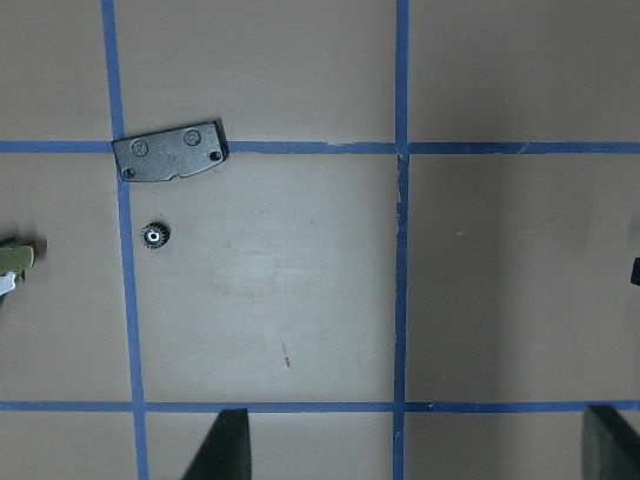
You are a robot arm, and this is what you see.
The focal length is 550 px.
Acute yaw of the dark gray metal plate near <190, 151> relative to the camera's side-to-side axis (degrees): 12
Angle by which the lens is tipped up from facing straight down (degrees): 13
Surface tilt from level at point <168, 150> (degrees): 0
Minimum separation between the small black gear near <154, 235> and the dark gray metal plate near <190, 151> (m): 0.037
